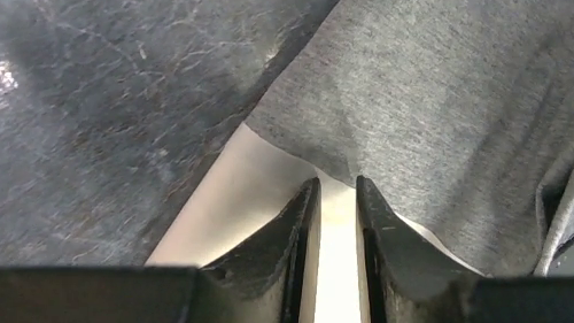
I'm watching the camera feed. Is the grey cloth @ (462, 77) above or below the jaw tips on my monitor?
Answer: above
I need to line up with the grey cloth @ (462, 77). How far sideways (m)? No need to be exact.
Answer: 0.05 meters right
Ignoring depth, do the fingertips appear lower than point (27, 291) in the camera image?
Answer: no
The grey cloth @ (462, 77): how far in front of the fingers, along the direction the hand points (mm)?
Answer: 40 millimeters
